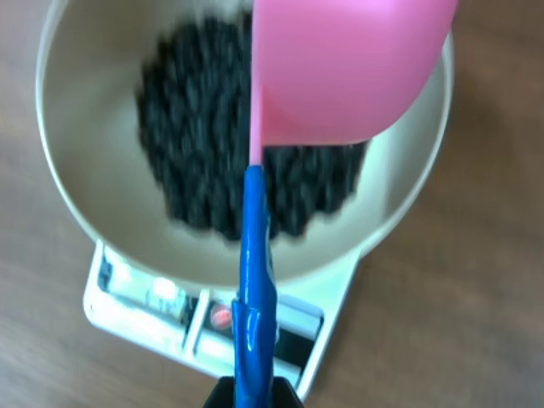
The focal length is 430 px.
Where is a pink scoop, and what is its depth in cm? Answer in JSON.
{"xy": [347, 52], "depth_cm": 9.8}
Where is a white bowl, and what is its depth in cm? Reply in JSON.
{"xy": [102, 32], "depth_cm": 20.2}
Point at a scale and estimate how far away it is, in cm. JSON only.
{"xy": [163, 318], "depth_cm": 26.8}
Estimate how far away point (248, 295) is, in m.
0.074
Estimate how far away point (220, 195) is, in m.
0.220
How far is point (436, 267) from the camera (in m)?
0.259
